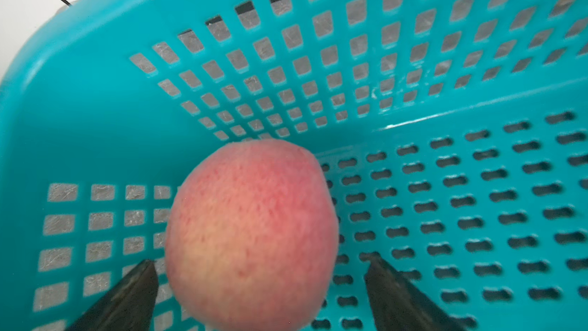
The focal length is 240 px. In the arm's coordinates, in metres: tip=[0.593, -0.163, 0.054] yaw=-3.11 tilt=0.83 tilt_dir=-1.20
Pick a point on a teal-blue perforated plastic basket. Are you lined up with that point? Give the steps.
Teal-blue perforated plastic basket: at (78, 112)
Where the gripper would land if it went straight down: (285, 253)
Gap right in the image ≈ -0.056 m
Gap up in the image ≈ 0.054 m
Image right, in the arm's axes = (cos(yaw), sin(yaw)) = (cos(-3.11), sin(-3.11)) = (-1.000, -0.032)
Image up, in the arm's axes = (-sin(yaw), cos(yaw)) = (0.032, -1.000)
Move = gap right × image right + gap up × image up = -0.056 × (-1.000, -0.032) + 0.054 × (0.032, -1.000) = (0.058, -0.052) m
Goal = tip + move = (0.593, -0.163) + (0.058, -0.052) = (0.651, -0.215) m
Distance to move = √(0.058² + (-0.052)²) = 0.078 m
Lined up (within 0.02 m)? 0.078 ≥ 0.02, so no
